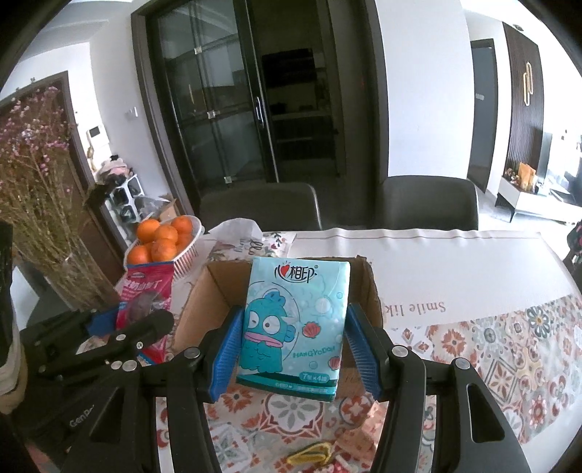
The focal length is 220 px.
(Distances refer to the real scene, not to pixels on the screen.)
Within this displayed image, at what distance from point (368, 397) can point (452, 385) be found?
27.9cm

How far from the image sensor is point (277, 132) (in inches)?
57.84

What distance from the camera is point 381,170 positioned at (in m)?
1.24

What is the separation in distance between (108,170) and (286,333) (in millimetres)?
1974

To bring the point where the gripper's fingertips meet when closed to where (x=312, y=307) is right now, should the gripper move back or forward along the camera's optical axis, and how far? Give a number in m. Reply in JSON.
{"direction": "back", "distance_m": 0.026}

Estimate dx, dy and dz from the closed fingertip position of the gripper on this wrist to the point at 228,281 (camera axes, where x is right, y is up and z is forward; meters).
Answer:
(-0.103, -0.011, 0.207)

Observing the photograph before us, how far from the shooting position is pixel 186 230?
0.59 meters

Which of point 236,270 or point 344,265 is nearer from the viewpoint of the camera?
point 344,265

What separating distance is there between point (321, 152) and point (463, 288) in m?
1.40

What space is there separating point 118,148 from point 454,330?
226.2 cm

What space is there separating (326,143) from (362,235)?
1.16 meters

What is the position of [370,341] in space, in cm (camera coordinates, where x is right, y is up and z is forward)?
(3.1, -3.7, 8.2)

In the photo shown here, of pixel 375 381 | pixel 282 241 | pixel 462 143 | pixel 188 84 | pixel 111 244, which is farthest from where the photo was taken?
pixel 111 244

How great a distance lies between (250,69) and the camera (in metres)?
1.01

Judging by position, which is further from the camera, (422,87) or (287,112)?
(287,112)

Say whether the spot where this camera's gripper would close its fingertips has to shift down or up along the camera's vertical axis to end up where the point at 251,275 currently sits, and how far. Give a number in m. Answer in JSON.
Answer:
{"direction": "up", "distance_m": 0.024}

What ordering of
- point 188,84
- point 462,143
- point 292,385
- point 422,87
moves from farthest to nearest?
point 188,84 → point 462,143 → point 422,87 → point 292,385

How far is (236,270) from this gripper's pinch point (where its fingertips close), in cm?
20.9

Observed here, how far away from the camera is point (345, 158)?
4.831 ft

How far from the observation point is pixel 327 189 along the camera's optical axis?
169.3 centimetres

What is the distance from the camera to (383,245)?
1.725 ft

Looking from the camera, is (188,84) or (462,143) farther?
(188,84)

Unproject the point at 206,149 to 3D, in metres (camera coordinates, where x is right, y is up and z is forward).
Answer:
(-0.637, 0.730, 1.418)

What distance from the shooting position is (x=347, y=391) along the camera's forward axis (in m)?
0.24

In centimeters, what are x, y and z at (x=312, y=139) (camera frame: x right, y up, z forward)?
(13.0, 79.6, 146.0)

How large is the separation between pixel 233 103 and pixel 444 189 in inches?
51.27

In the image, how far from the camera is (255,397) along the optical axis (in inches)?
11.52
